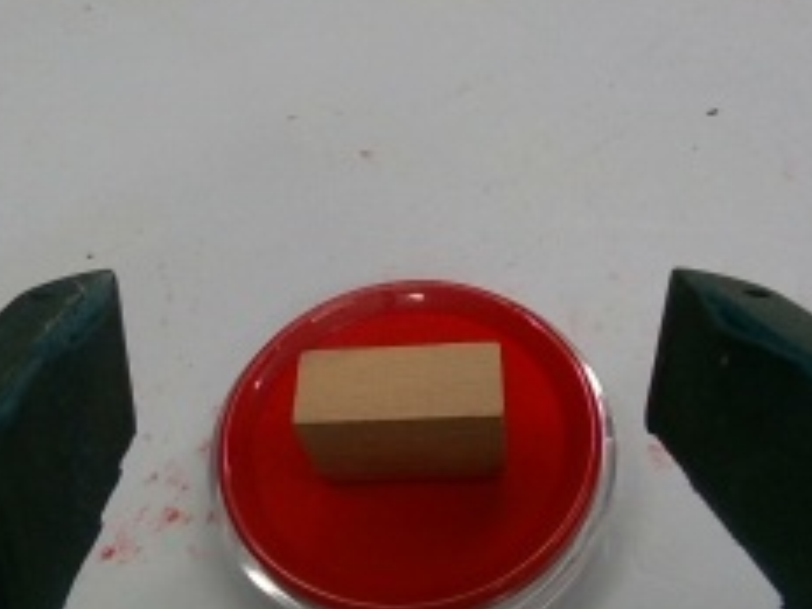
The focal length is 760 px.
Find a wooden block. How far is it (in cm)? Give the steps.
Pixel: (400, 411)
Edges: (295, 417), (501, 407)
Apparent size = sqrt((501 - 295)^2 + (417 - 407)^2) = 206 px
Physical size: about 3.5 cm
Distance = focal length * physical size / apparent size = 760 * 3.5 / 206 = 12.9 cm
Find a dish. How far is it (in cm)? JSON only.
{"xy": [414, 554], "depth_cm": 13.7}
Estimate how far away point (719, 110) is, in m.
0.207
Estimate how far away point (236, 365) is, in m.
0.185
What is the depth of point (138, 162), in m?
0.238
